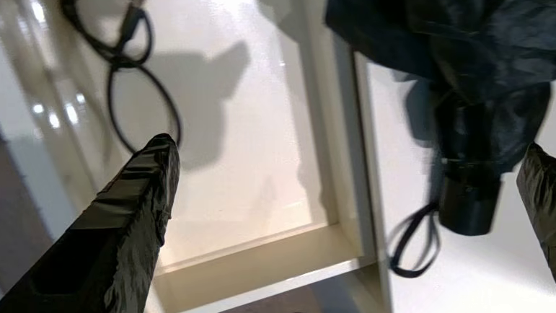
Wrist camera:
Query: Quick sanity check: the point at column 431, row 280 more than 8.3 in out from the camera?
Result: yes
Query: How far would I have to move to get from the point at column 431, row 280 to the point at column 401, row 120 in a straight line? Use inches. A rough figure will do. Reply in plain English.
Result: Measured in 3D, the distance from the point at column 431, row 280 to the point at column 401, row 120 is 6 in.
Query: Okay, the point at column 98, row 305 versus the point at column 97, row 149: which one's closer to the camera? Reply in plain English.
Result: Between the point at column 98, row 305 and the point at column 97, row 149, the lens is nearest to the point at column 98, row 305.
